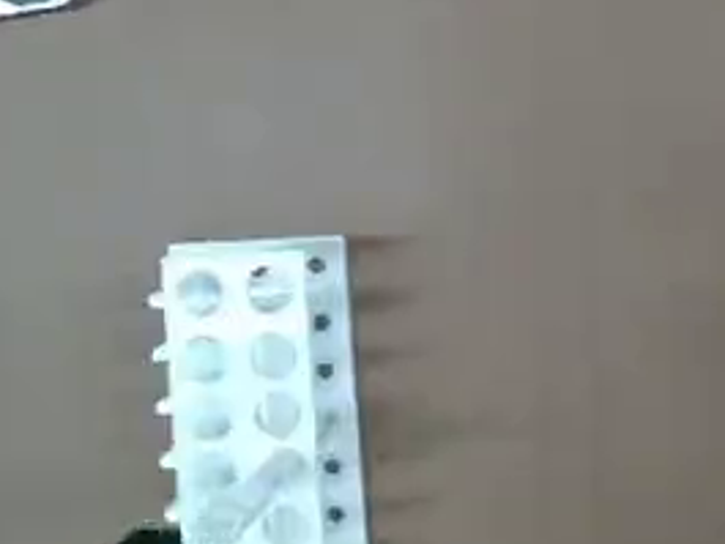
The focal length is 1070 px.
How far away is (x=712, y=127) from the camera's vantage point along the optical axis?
1.859 ft

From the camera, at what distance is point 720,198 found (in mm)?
571

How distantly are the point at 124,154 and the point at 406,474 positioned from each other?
0.798ft

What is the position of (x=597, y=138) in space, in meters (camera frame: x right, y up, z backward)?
(0.131, 0.075, -0.580)

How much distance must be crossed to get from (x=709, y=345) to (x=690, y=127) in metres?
0.125

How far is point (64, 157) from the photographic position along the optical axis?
64.1cm

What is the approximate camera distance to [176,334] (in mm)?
542

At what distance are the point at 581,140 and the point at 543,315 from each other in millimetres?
102

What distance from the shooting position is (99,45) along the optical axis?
0.629 metres

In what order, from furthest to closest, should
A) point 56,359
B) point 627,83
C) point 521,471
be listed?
point 56,359 → point 521,471 → point 627,83

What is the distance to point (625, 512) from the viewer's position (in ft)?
1.978

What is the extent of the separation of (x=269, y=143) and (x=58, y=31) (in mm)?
135

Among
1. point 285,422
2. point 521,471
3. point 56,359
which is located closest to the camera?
point 285,422

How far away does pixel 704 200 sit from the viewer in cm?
57.3

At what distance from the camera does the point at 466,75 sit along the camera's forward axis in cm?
59.0

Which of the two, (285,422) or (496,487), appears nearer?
(285,422)

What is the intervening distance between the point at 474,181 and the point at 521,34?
0.087 meters

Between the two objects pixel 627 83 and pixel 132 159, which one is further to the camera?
pixel 132 159

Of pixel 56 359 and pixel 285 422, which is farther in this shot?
pixel 56 359

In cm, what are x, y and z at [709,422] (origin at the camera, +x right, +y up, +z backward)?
(19.7, -8.6, -58.7)

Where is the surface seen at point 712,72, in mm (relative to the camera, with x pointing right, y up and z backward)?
(194, 111, -563)

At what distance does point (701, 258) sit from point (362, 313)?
195 millimetres

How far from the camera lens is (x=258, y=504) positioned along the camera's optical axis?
1.779 feet
